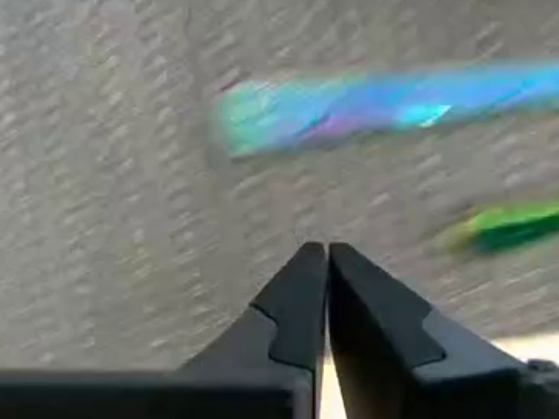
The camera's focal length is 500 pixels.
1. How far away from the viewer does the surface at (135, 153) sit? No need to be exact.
About 15 cm.
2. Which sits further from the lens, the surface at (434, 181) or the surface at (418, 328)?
The surface at (434, 181) lies farther out.
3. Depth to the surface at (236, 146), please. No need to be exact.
Depth: 15 cm.
